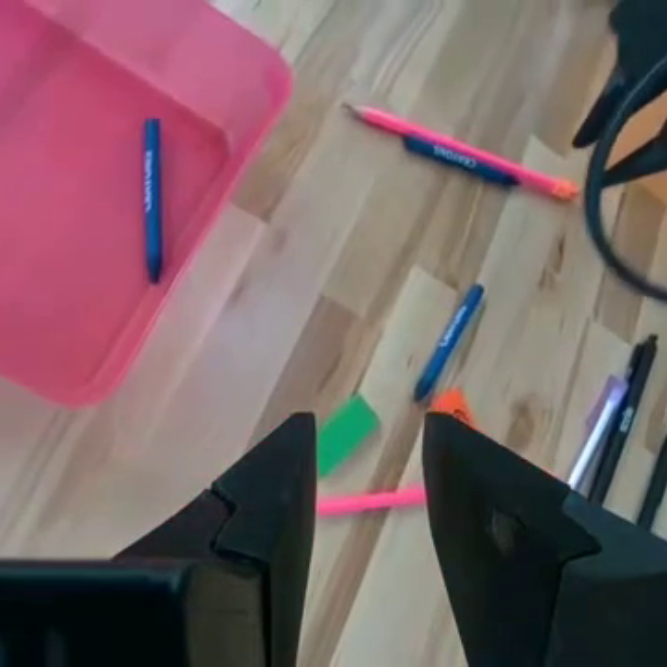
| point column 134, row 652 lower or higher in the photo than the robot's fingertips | Lower. |
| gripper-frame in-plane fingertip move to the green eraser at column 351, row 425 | Right by 0.4 cm, down by 10.0 cm. |
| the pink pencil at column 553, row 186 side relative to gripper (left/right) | Right. |
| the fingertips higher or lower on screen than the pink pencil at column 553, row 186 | Lower. |
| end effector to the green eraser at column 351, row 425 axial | 19.5 cm. |
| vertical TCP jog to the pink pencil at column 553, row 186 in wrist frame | Up by 1.3 cm. |
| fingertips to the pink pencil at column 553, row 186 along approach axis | 33.2 cm. |
